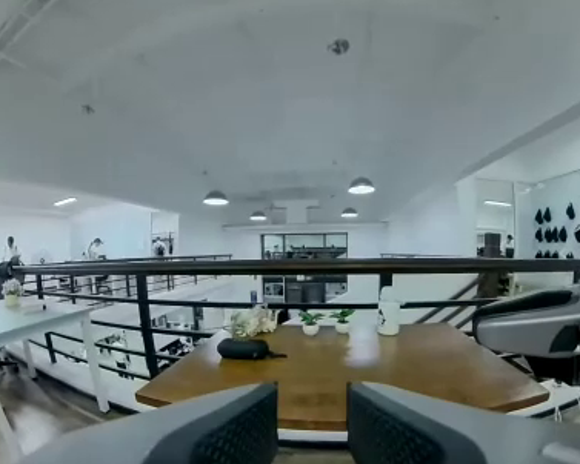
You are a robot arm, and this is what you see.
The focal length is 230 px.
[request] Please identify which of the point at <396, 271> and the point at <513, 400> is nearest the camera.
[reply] the point at <513, 400>
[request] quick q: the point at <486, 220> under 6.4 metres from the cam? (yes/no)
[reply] yes
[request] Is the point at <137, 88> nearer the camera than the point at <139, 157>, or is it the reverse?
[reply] the point at <137, 88>
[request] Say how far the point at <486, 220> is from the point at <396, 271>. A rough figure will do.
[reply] 4.2 metres
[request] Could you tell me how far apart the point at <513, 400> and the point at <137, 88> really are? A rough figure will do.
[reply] 4.4 metres
